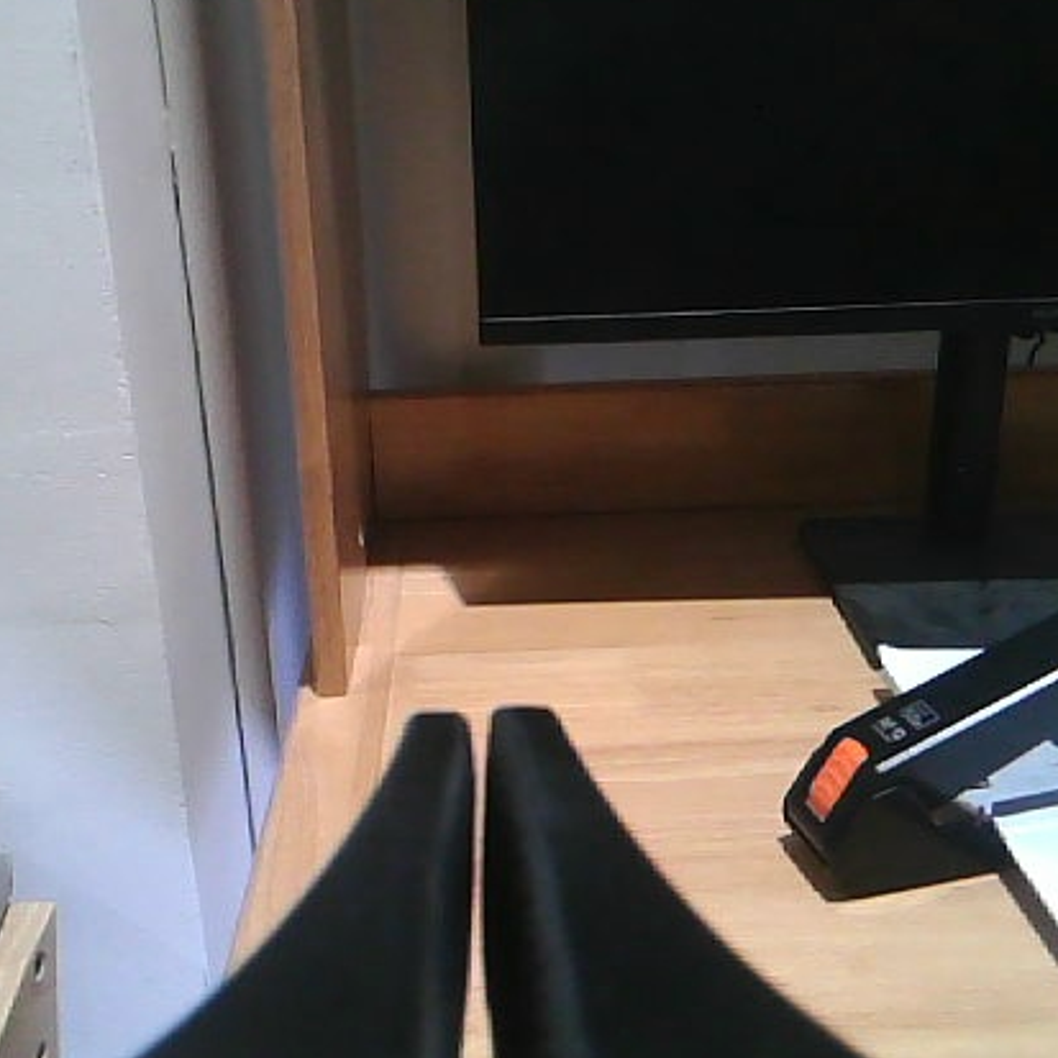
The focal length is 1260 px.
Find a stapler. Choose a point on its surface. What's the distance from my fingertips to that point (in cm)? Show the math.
Where the fingertips would meet: at (480, 802), depth ≈ 12.0 cm
Stapler: at (897, 803), depth ≈ 44.6 cm
Forward = object depth − fingertip depth = 44.6 − 12.0 = 32.6 cm
Right of the fingertips ≈ 14.7 cm
Down from the fingertips ≈ 8.1 cm
Distance = √(forward² + right² + down²) = √(32.6² + 14.7² + 8.1²) = 36.7 cm
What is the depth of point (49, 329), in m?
0.523
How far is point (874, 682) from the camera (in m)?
0.584
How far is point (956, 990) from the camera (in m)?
0.398
